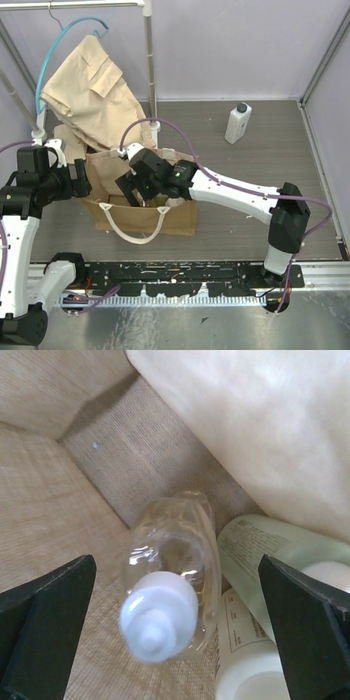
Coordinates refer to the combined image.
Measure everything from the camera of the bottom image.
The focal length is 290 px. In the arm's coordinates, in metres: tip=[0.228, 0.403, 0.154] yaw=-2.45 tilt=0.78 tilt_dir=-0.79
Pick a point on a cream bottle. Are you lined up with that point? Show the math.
Cream bottle: pixel (246, 671)
Spot straight below the gripper: (176, 562)
Offset right in the image ~ 0.040 m
Offset up in the image ~ -0.068 m
Image right, in the arm's axes = (cos(yaw), sin(yaw)) = (cos(-2.45), sin(-2.45)) = (-0.770, -0.638)
Image up, in the arm's axes = (-sin(yaw), cos(yaw)) = (0.638, -0.770)
Move = offset right * image right + offset up * image up = 0.040 * (-0.770, -0.638) + (-0.068) * (0.638, -0.770) = (-0.074, 0.027) m
Goal = tip + move = (0.228, 0.403) + (-0.074, 0.027) = (0.154, 0.430) m
Length of the move = sqrt((-0.074)**2 + 0.027**2) = 0.079 m
Lined up (within 0.02 m)? 0.079 >= 0.02, so no
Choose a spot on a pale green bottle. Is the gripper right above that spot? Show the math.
Pale green bottle: pixel (272, 543)
Spot straight below the gripper: (176, 562)
Offset right in the image ~ 0.056 m
Offset up in the image ~ 0.005 m
Image right, in the arm's axes = (cos(yaw), sin(yaw)) = (cos(-2.45), sin(-2.45)) = (-0.770, -0.638)
Image up, in the arm's axes = (-sin(yaw), cos(yaw)) = (0.638, -0.770)
Move = offset right * image right + offset up * image up = 0.056 * (-0.770, -0.638) + 0.005 * (0.638, -0.770) = (-0.040, -0.040) m
Goal = tip + move = (0.228, 0.403) + (-0.040, -0.040) = (0.188, 0.363) m
Length of the move = sqrt((-0.040)**2 + (-0.040)**2) = 0.057 m
Lined up (within 0.02 m)? 0.057 >= 0.02, so no
